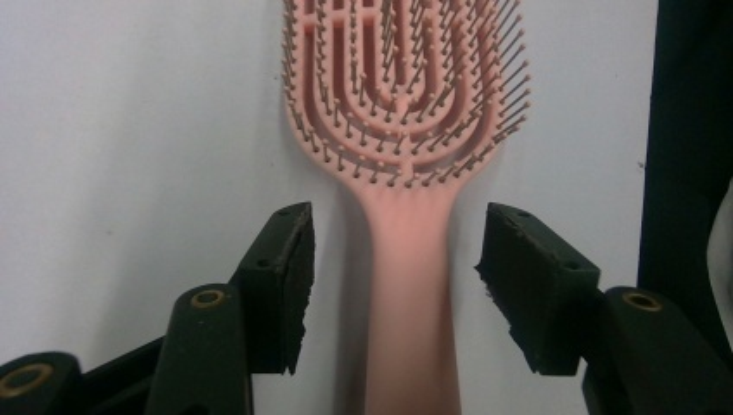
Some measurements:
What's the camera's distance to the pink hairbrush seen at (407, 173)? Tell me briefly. Looks like 10.1 centimetres.
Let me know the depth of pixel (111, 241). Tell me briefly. Roughly 11.7 centimetres.
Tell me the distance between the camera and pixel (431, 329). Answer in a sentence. I'd say 9.1 centimetres.
